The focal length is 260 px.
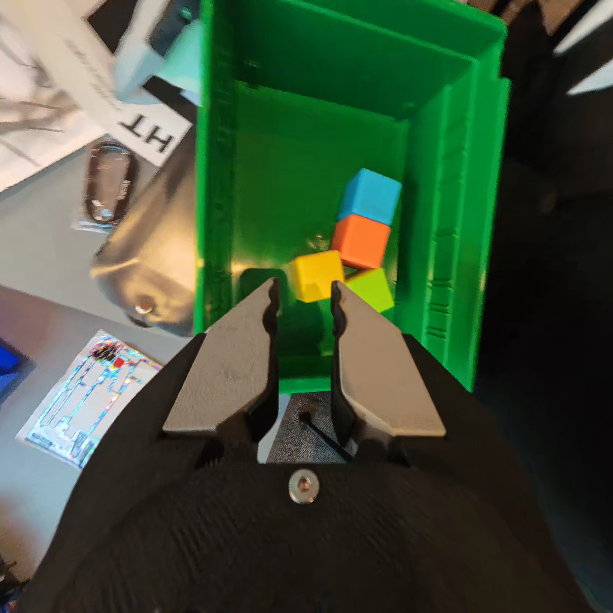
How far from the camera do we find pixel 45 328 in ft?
1.005

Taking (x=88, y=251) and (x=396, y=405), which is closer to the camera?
(x=396, y=405)

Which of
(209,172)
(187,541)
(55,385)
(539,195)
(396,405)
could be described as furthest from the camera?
(539,195)

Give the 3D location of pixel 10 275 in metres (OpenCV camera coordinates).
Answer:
(-0.265, -0.028, 0.230)

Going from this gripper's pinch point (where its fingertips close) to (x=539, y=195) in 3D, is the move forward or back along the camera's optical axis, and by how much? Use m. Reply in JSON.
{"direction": "forward", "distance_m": 0.243}

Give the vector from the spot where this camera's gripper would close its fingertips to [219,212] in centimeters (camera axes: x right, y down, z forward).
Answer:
(-6.3, -5.4, 3.7)

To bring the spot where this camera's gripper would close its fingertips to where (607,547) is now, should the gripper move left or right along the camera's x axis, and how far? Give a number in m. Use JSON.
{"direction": "right", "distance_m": 0.197}

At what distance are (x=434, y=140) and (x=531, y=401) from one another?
0.842ft

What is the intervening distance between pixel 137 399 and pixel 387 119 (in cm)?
33.3

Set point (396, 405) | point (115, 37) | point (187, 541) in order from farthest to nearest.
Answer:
point (115, 37), point (396, 405), point (187, 541)

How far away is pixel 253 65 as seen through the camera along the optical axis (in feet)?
0.713

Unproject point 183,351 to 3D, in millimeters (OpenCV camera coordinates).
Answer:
(-41, 15, 87)

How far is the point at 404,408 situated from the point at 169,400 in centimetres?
6.4

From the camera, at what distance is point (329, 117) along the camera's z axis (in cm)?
26.0

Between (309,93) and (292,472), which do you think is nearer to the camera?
(292,472)

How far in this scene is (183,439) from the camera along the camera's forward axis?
62 millimetres

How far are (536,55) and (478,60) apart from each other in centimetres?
47.5

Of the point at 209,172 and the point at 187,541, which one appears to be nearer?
the point at 187,541

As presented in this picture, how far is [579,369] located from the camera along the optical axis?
0.657 feet

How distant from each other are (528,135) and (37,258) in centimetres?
84.3

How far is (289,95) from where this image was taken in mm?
248

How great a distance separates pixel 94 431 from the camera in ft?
1.047

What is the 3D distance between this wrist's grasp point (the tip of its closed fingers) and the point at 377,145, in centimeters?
21.5

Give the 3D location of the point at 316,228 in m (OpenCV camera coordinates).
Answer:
(0.011, -0.082, 0.270)

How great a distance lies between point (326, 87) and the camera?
24.0cm

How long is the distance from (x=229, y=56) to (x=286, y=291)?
0.619ft

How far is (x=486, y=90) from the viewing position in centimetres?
20.7
